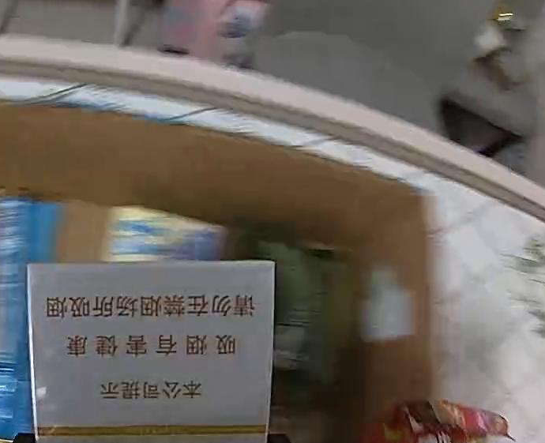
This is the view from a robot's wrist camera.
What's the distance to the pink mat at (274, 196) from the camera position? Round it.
No pink mat visible
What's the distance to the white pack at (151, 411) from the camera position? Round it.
0.11 m
